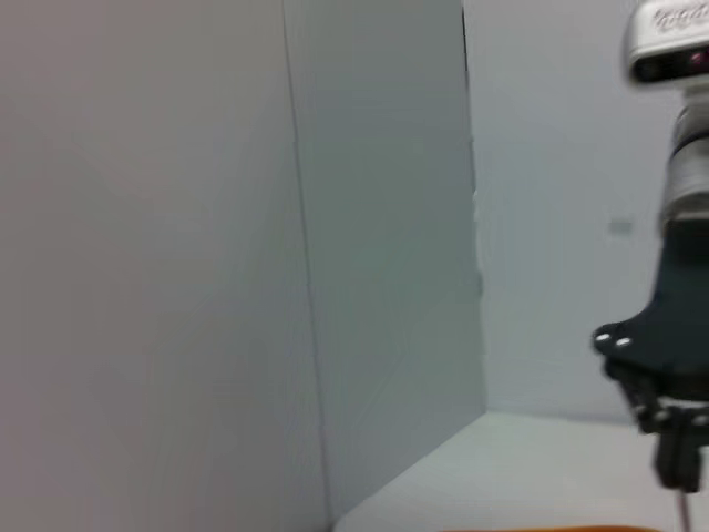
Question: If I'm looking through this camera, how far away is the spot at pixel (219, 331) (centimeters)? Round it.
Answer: 58

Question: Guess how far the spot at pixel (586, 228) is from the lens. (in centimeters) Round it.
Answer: 94

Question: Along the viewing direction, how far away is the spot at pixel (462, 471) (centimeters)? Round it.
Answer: 81

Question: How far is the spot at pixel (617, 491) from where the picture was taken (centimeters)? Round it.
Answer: 72

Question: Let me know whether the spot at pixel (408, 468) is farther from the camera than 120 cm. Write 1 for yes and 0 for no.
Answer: 0

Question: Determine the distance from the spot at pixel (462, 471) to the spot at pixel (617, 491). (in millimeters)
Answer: 173

